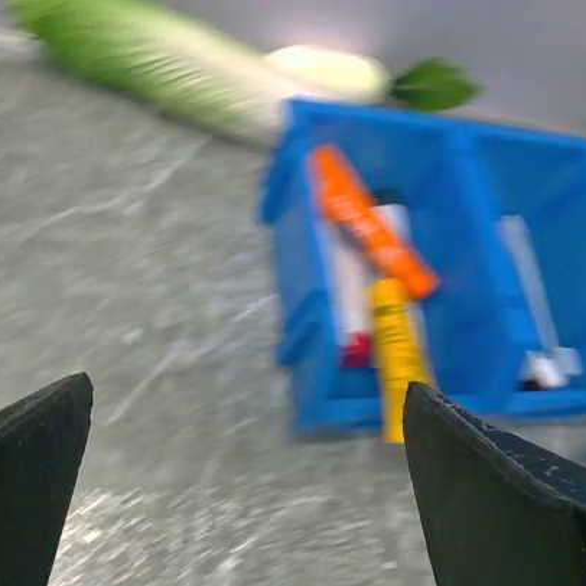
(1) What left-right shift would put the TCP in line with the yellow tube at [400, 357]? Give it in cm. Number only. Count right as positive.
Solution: +10.1
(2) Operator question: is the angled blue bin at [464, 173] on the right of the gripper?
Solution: Yep
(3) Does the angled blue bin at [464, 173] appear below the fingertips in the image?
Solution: Nope
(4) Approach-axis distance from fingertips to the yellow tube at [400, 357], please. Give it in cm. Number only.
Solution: 16.7
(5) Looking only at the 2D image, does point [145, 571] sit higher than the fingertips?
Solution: Nope
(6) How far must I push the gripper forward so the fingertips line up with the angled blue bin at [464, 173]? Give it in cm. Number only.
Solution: 30.1
